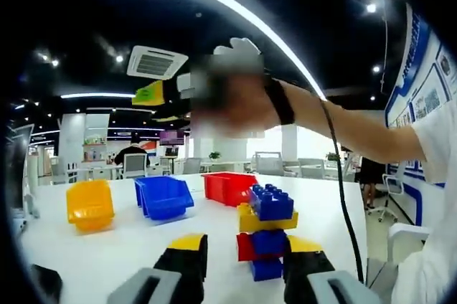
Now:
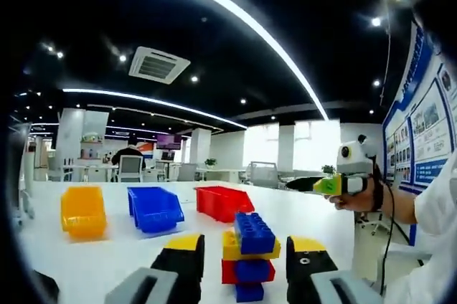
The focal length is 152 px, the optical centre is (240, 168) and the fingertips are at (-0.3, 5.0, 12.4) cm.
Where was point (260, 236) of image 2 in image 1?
[278, 200]
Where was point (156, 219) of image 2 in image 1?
[165, 206]
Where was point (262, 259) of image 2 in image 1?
[280, 228]
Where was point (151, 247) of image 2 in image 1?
[162, 234]
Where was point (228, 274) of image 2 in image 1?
[245, 250]
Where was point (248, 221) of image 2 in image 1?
[264, 189]
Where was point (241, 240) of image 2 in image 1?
[258, 207]
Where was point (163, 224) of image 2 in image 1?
[173, 210]
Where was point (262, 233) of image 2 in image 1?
[280, 197]
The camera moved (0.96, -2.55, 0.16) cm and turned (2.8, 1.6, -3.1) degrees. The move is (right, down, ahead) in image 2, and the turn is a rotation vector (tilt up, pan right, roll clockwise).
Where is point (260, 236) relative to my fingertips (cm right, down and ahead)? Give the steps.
Same point in image 1: (278, 200)
Lens distortion: too large to triangulate
Estimated depth ≈ 13.0 cm
Right of the camera ≈ 1.9 cm
Down from the camera ≈ 6.4 cm
From the fingertips = (right, down, depth) - fingertips = (1.9, 6.4, 13.0) - (-0.3, 5.0, 12.4) = (2.2, 1.4, 0.6) cm
If I closed now, would that point be between the fingertips? maybe
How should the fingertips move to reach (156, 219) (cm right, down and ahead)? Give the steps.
Same point in image 1: (165, 206)
Lens distortion: too large to triangulate
Estimated depth ≈ 27.4 cm
Right of the camera ≈ -18.0 cm
Down from the camera ≈ 11.0 cm
From the fingertips = (right, down, depth) - fingertips = (-18.0, 11.0, 27.4) - (-0.3, 5.0, 12.4) = (-17.7, 6.0, 15.0) cm
If I closed now, would that point be between the fingertips? no
